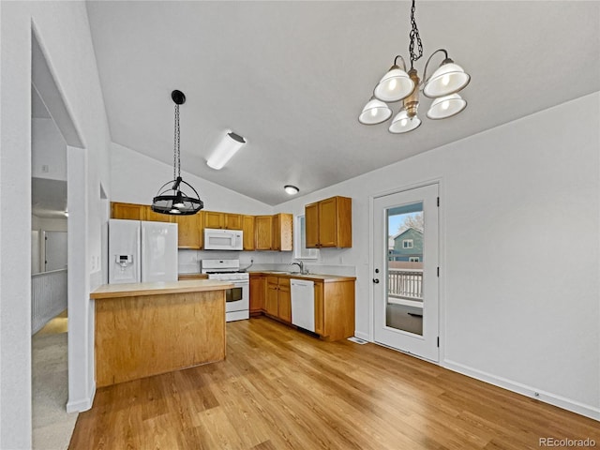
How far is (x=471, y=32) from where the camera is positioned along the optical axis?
6.22 ft

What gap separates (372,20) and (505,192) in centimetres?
191

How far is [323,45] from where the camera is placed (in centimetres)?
221

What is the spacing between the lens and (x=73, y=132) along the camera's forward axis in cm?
194

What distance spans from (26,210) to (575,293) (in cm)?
333

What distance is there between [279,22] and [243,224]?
13.9 ft

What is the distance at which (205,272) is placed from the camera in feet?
18.0

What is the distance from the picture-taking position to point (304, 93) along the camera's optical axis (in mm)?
2773

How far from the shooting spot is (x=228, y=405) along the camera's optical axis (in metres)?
2.34

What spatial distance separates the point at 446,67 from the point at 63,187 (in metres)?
5.72

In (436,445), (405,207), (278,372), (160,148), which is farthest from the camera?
(160,148)

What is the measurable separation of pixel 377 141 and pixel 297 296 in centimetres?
259

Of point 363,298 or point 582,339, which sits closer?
point 582,339

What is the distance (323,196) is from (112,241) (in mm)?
3301

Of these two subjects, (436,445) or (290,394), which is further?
(290,394)

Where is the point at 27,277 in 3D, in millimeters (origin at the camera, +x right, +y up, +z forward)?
(-871, -169, 919)

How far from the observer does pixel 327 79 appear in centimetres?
254

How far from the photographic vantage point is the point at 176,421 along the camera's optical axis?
83.8 inches

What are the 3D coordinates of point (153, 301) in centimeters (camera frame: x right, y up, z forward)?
(-152, -79, 298)

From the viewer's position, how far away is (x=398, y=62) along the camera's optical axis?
7.30 ft

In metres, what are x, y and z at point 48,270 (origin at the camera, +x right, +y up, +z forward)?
(-6.40, -1.16, 7.30)

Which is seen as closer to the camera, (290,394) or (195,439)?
(195,439)

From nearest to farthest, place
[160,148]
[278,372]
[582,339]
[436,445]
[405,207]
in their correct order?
1. [436,445]
2. [582,339]
3. [278,372]
4. [405,207]
5. [160,148]
